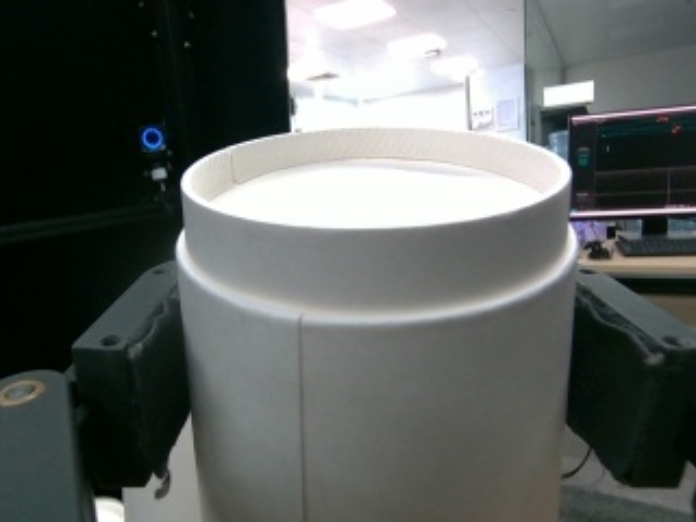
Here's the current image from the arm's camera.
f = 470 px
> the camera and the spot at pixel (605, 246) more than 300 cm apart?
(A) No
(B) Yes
(A) No
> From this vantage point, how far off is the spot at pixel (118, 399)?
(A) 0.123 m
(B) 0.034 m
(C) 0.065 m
(C) 0.065 m
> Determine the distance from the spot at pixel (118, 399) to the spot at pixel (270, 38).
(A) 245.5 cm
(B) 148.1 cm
(B) 148.1 cm
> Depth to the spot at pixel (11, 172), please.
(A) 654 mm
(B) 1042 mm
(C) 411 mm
(B) 1042 mm
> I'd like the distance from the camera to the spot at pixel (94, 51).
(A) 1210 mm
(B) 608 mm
(A) 1210 mm
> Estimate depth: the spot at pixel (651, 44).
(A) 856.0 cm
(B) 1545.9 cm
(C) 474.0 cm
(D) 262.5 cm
(C) 474.0 cm
